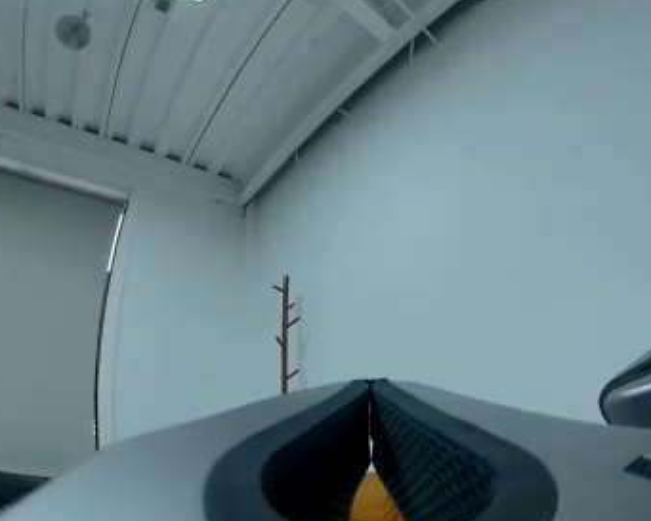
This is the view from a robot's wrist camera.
Input: At what distance from the camera does the surface at (233, 117) appear?
(1) 2.2 m (2) 4.0 m (3) 0.7 m (4) 1.2 m
Output: 1
Input: How far away from the viewer does the surface at (136, 224) sit?
(1) 6.2 m (2) 3.7 m (3) 2.3 m (4) 1.4 m
Output: 3
Input: In this image, is the surface at (375, 331) over 0.8 m away from the camera?
(1) Yes (2) No
Output: 1
Input: Out of the surface at (222, 184) and the surface at (121, 289), which is closer in?
(1) the surface at (121, 289) (2) the surface at (222, 184)
Output: 1
